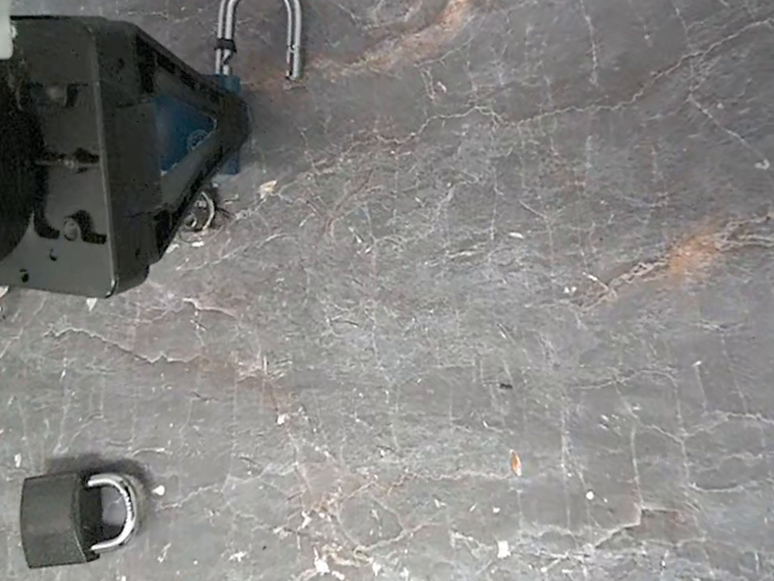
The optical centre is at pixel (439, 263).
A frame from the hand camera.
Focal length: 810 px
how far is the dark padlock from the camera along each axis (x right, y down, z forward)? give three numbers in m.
(-0.137, 0.094, 0.299)

